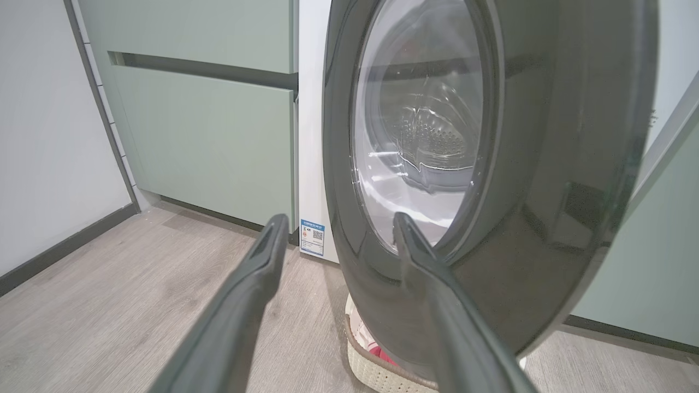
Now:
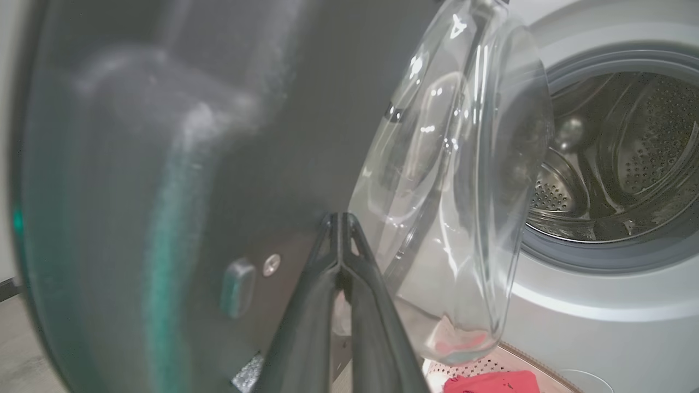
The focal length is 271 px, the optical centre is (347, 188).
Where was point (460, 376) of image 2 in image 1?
hidden
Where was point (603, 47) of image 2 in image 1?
out of view
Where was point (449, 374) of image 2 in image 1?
hidden
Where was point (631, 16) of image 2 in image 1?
out of view
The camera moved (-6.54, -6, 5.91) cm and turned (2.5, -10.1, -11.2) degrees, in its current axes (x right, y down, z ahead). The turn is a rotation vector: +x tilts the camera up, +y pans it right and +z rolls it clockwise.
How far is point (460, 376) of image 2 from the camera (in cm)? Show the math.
Match in image 1: hidden, so can't triangulate
Estimated depth ~ 50.6 cm
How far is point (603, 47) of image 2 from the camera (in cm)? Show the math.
Match in image 1: out of view, so can't triangulate
Estimated depth ~ 31.6 cm
